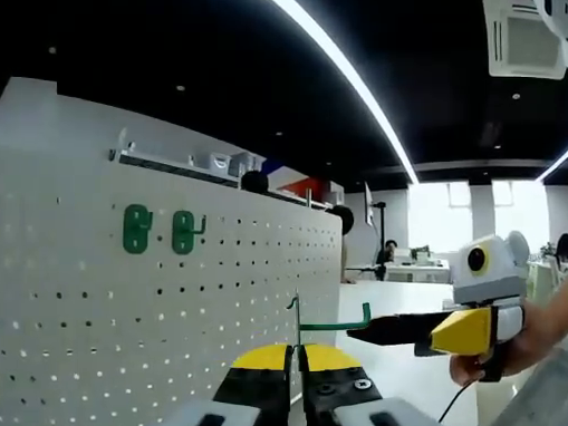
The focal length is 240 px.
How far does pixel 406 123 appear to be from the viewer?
122.88 inches

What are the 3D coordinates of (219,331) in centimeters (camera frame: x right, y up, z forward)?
(-7.8, -13.8, 24.6)

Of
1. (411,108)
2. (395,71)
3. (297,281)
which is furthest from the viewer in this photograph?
(411,108)

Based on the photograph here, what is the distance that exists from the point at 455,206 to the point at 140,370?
19.457 feet

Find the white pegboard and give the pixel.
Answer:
[66,330]

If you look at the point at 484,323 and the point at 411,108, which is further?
the point at 411,108

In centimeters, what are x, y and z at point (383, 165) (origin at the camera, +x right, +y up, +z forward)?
(210.0, 104.4, 465.8)

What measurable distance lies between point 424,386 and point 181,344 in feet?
1.606

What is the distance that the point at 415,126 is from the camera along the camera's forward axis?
314.6cm

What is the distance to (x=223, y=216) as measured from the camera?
268mm

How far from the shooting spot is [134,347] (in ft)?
0.536

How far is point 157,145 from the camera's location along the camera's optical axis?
8.112ft

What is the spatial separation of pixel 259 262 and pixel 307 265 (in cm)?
11.9

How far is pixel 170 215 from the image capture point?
0.214 metres

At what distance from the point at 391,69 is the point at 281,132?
1.870m

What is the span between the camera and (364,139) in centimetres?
369.9

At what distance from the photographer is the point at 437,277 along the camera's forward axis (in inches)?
109.67

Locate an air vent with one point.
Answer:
[523,39]

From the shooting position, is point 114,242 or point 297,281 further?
point 297,281
